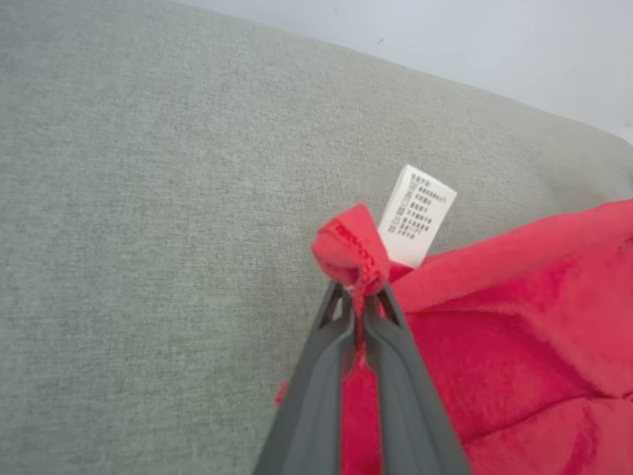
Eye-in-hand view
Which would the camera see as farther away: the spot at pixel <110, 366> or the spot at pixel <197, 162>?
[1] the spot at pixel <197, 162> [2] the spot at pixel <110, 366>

[1] the spot at pixel <197, 162>

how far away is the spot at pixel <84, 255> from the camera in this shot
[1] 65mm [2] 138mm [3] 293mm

[2] 138mm

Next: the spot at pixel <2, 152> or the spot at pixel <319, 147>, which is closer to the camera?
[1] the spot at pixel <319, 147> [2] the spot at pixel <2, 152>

[2] the spot at pixel <2, 152>

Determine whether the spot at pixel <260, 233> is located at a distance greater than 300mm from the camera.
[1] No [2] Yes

[1] No

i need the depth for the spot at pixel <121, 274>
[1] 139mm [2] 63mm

[1] 139mm

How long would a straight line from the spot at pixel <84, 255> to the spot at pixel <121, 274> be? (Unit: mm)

17mm

